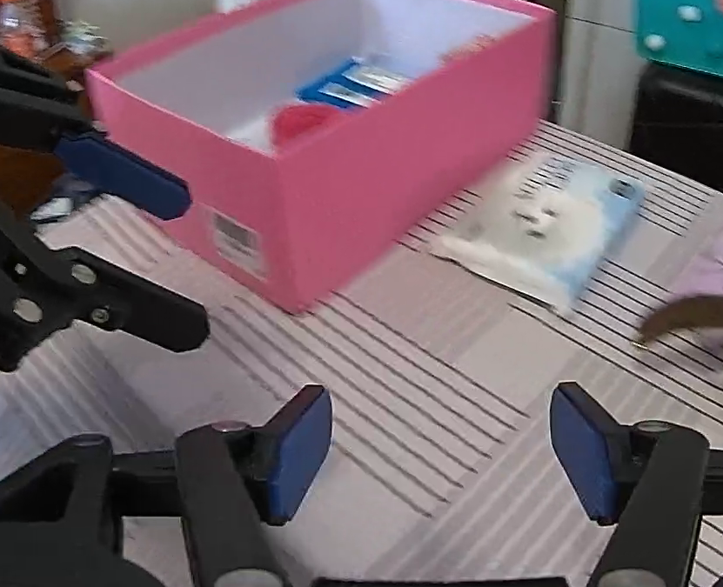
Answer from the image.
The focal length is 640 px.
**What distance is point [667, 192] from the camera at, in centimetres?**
44.9

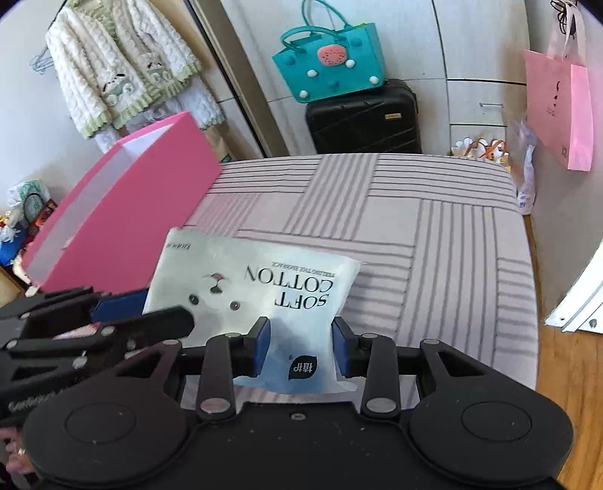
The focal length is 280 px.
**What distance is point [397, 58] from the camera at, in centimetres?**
72.9

